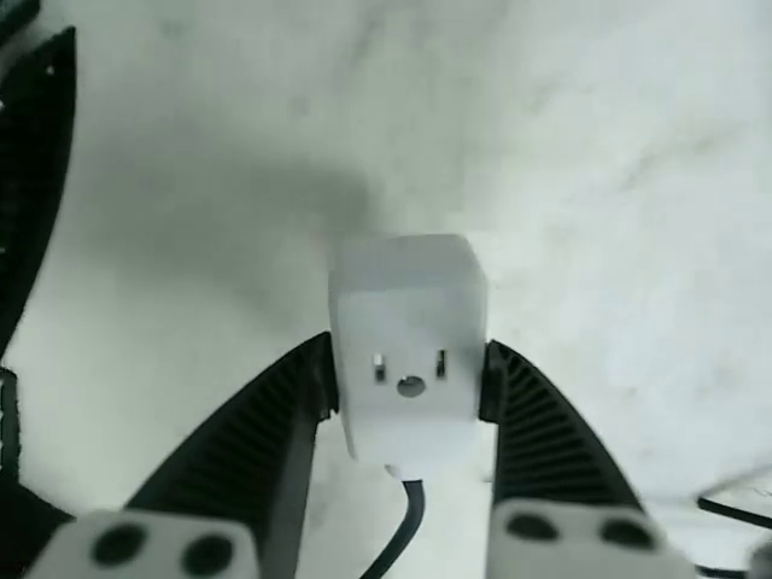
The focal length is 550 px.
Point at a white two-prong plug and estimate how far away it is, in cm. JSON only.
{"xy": [408, 296], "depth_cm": 11.1}
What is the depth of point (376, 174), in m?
0.142
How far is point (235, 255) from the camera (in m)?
0.158
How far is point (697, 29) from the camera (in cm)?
12.1
